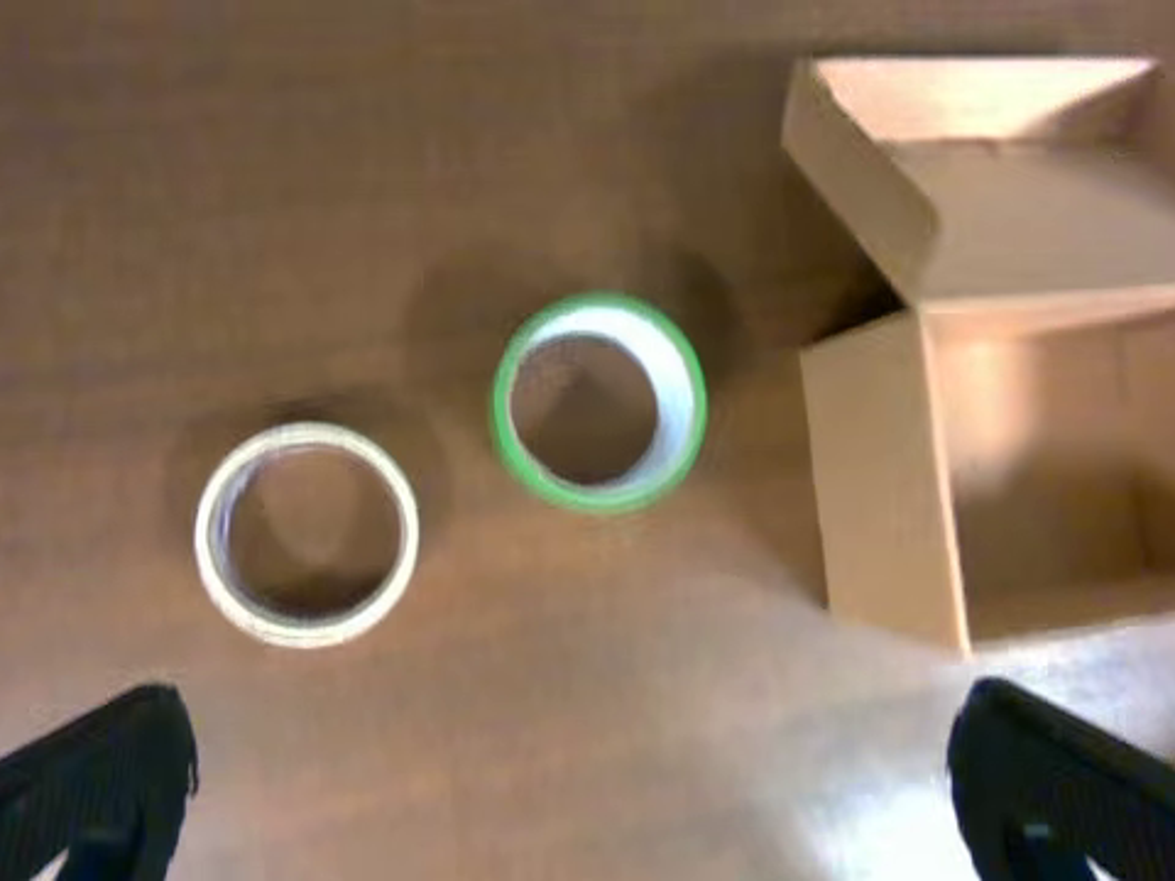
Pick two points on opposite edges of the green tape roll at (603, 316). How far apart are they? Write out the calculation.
Actual size ~ 9.2 cm
Edge pixels: (574, 509), (626, 297)
Apparent size = sqrt((626 - 574)**2 + (509 - 297)**2) = 218 px
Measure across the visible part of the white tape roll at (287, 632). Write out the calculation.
Actual size ~ 9.4 cm
Edge pixels: (305, 424), (305, 647)
Apparent size = 647 - 424 = 223 px
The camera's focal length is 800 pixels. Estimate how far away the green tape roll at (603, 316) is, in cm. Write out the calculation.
Distance from the camera = focal length * actual size / apparent size = 800 * 9.2 / 218 = 33.8 cm
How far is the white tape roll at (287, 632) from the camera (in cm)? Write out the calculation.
Distance from the camera = focal length * actual size / apparent size = 800 * 9.4 / 223 = 33.7 cm
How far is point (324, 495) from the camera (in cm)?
35.8
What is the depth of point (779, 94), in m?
0.408
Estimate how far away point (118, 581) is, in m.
0.342
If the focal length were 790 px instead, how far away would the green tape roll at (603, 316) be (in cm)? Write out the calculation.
Distance from the camera = focal length * actual size / apparent size = 790 * 9.2 / 218 = 33.3 cm
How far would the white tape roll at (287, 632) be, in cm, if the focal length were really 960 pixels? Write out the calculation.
Distance from the camera = focal length * actual size / apparent size = 960 * 9.4 / 223 = 40.5 cm
